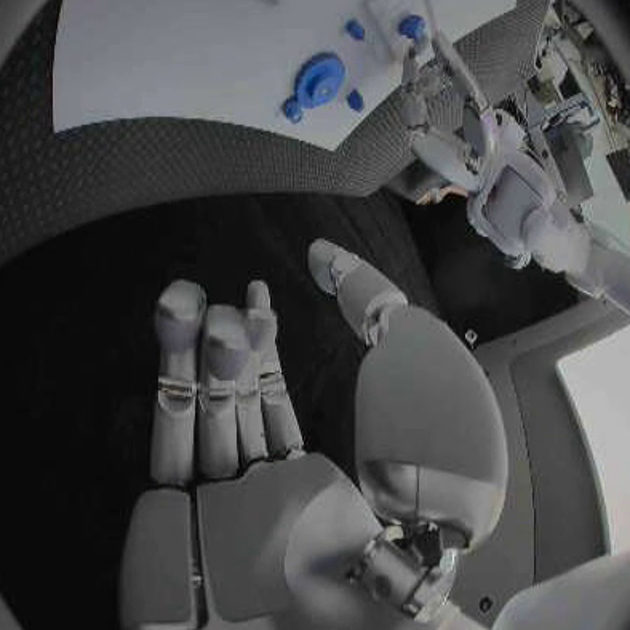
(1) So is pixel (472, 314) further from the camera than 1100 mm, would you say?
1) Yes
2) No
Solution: 1)
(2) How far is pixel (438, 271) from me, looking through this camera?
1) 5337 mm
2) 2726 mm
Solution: 2)
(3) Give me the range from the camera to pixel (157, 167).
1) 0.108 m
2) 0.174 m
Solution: 2)
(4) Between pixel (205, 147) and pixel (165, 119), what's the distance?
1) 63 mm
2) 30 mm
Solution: 1)
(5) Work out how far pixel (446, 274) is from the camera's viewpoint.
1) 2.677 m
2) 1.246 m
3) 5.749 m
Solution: 1)
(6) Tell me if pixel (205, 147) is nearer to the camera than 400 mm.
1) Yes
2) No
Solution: 1)
